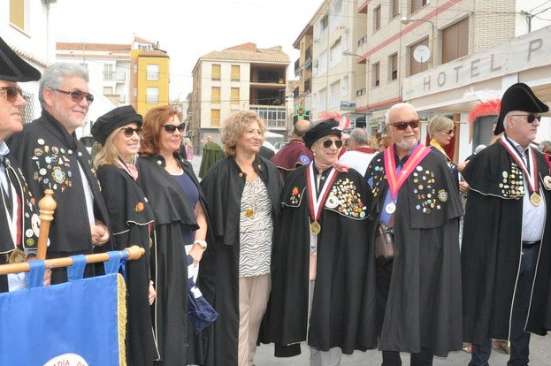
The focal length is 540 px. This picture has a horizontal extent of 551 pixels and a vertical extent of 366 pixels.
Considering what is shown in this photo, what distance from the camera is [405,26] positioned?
2478cm

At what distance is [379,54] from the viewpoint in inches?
1118

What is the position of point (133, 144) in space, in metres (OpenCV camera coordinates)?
(-0.91, -0.24, 3.47)

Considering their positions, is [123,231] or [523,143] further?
[523,143]

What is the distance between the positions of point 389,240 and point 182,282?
4.93 feet

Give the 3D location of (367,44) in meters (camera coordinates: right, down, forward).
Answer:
(5.16, -7.76, 30.67)

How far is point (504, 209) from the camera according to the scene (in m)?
4.17

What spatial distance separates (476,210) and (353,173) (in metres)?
1.06

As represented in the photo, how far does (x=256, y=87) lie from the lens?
63.7m

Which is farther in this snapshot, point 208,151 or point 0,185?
point 208,151

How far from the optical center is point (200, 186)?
4065 millimetres

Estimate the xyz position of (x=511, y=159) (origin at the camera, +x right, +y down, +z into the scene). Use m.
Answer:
(1.84, -0.18, 4.21)

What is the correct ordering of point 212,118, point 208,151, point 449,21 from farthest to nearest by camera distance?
point 212,118 > point 449,21 > point 208,151

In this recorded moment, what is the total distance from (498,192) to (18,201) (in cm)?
333

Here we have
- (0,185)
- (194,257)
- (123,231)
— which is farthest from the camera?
(194,257)

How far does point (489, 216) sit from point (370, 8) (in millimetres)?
27828

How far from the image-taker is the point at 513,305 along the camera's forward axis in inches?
166

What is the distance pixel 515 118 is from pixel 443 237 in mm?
1140

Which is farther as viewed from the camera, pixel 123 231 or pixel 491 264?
pixel 491 264

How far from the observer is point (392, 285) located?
3919 millimetres

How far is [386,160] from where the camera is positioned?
4.18 m

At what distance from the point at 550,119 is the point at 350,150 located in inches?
443

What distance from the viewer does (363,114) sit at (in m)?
31.7
